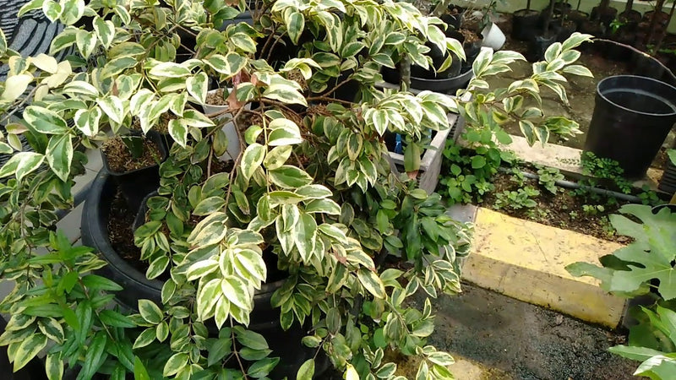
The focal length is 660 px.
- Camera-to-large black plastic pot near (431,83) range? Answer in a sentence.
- In this image, the depth of the large black plastic pot near (431,83) is roughly 6.8 feet.
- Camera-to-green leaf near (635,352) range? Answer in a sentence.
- In this image, the depth of the green leaf near (635,352) is roughly 4.0 feet.
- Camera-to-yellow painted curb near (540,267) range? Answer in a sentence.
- In this image, the depth of the yellow painted curb near (540,267) is roughly 6.0 feet.
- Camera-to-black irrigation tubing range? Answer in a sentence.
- In this image, the depth of the black irrigation tubing is roughly 6.8 feet.
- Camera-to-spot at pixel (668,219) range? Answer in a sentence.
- In this image, the depth of the spot at pixel (668,219) is roughly 5.1 feet.
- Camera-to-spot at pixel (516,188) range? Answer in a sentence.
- In this image, the depth of the spot at pixel (516,188) is roughly 6.9 feet.
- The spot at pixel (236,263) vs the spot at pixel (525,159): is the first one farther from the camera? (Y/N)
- N
